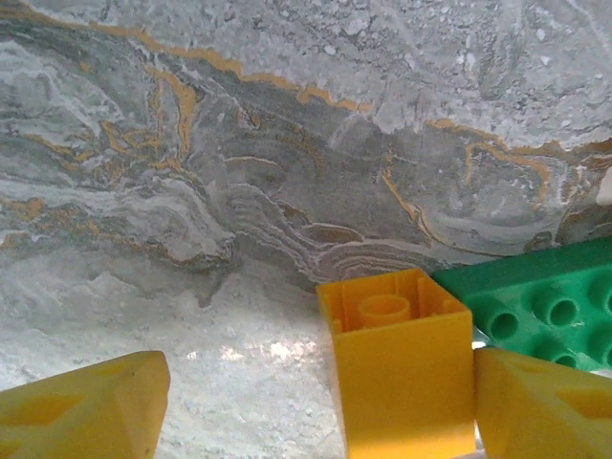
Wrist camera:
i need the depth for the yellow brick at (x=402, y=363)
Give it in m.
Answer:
About 0.085 meters.
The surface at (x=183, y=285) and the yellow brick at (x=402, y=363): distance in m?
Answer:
About 0.063 meters.
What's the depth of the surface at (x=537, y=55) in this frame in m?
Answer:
About 0.103 meters.
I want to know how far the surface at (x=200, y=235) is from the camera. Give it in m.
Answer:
About 0.104 meters.
